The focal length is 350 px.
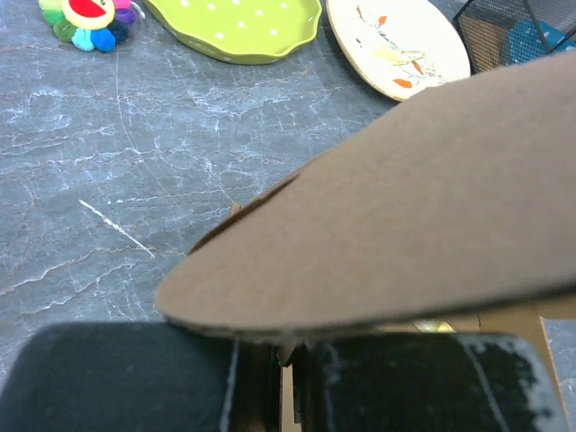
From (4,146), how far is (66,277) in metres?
0.108

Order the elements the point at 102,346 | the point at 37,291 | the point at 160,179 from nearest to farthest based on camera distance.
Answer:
the point at 102,346 < the point at 37,291 < the point at 160,179

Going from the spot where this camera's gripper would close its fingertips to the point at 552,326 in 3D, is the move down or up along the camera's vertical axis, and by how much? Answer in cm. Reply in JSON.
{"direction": "down", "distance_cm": 9.8}

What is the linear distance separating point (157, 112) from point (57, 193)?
0.340 feet

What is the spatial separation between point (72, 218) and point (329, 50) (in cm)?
31.7

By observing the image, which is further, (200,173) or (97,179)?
(200,173)

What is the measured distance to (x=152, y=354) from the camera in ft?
0.107

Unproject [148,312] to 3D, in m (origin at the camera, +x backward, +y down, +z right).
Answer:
(-0.245, 0.067, -0.101)

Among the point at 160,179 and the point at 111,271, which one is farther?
the point at 160,179

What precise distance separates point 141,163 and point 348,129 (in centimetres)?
20.7

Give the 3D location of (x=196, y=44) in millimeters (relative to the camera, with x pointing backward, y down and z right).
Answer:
(-324, -159, -89)

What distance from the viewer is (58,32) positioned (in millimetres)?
290

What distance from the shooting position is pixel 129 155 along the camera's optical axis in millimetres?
280

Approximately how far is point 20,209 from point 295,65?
283 millimetres

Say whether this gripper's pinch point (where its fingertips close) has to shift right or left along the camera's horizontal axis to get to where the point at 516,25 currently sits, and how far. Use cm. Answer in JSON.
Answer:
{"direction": "right", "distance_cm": 31.4}

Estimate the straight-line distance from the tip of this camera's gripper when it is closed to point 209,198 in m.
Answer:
0.160

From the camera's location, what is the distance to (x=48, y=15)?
0.289m

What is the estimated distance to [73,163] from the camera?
26.3 cm

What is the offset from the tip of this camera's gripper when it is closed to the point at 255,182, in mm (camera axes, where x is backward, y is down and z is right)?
(-162, -49, -32)

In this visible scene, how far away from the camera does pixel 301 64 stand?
1.251 feet

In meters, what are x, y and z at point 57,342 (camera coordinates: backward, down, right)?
(-0.033, 0.012, -0.023)

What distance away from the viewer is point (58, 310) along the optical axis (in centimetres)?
22.7

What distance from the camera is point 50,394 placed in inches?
1.20

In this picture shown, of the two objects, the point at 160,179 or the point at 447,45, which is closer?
the point at 160,179

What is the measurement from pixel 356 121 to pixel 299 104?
6.6 centimetres

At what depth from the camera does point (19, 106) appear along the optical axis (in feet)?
0.867

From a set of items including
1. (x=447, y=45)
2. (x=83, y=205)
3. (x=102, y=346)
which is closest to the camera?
(x=102, y=346)
